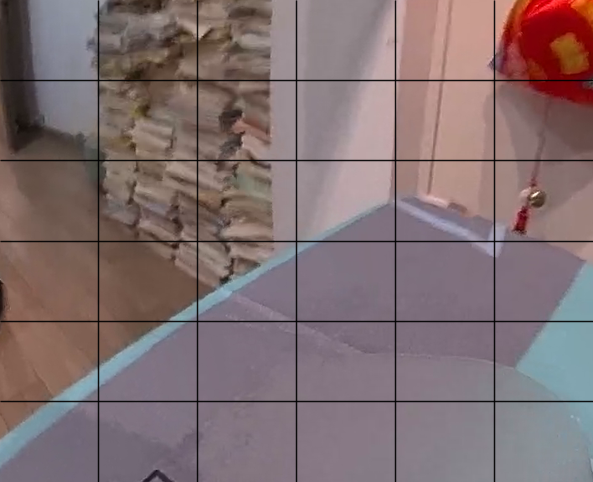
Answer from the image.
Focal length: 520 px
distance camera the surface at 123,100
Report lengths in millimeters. 1330 mm
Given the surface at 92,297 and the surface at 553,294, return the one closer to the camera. The surface at 553,294
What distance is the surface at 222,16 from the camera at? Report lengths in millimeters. 918 mm
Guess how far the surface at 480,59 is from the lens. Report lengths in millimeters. 559 mm
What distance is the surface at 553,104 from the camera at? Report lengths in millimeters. 510 mm
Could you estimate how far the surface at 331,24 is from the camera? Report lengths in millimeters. 630 mm
